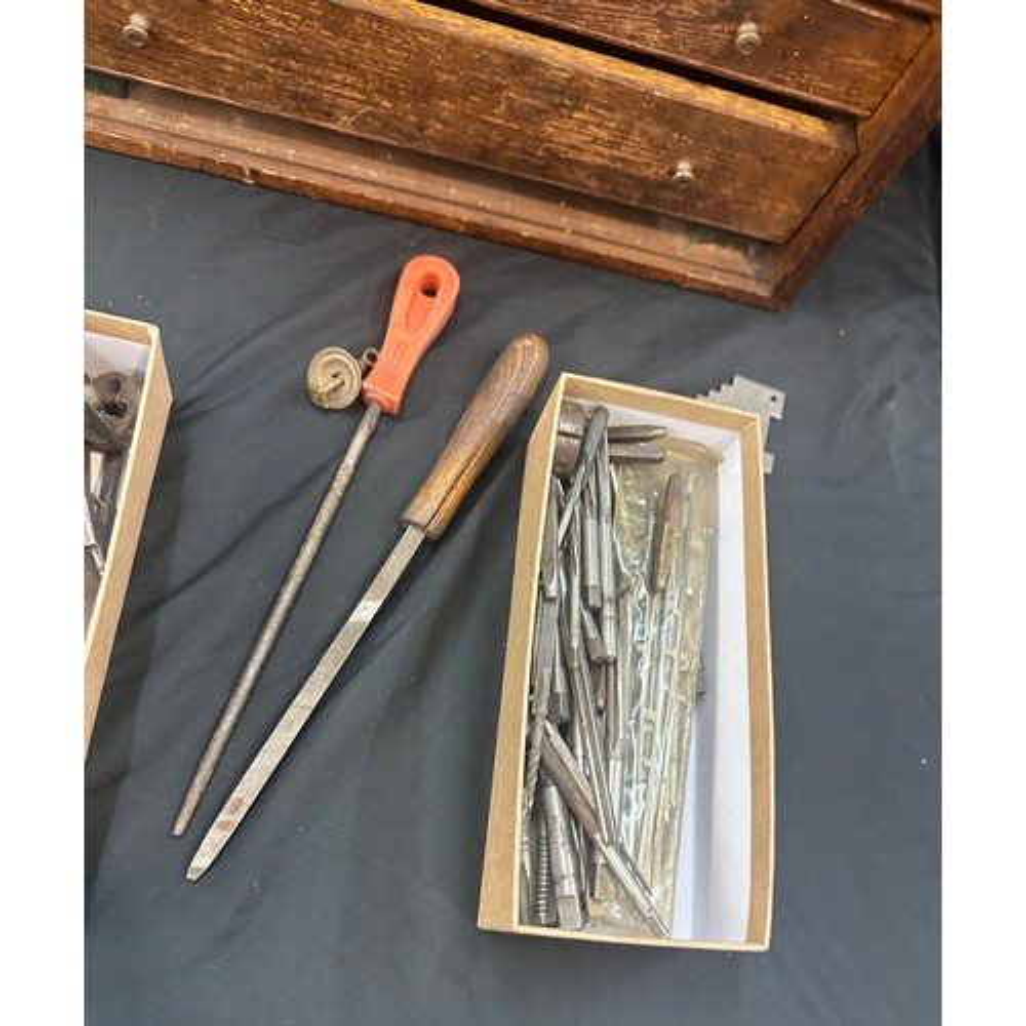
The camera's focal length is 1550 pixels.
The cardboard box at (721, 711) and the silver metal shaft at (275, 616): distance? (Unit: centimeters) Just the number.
24.7
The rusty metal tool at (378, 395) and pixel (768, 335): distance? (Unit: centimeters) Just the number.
26.7
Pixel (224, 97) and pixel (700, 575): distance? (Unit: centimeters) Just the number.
38.0
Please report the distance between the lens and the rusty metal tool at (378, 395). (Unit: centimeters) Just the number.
87.2
